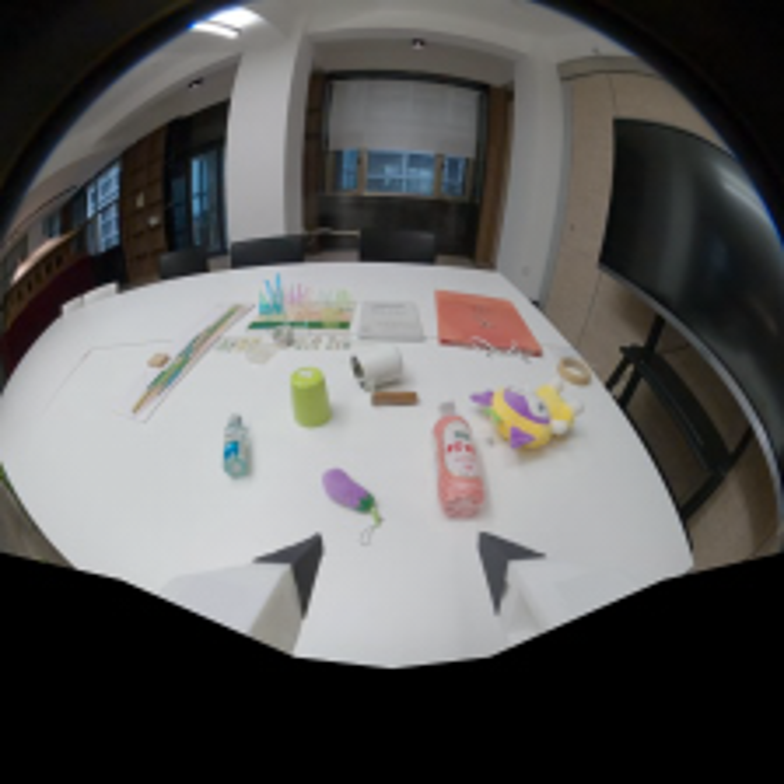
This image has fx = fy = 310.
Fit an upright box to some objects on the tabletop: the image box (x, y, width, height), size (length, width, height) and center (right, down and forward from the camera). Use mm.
- pink bottle: [434, 402, 49, 116]; [171, 59, 65]; [93, 106, 448] mm
- purple eggplant toy: [322, 469, 60, 56]; [93, 36, 34]; [-58, 149, 408] mm
- small blue bottle: [224, 413, 24, 67]; [117, 41, 42]; [-259, 87, 463] mm

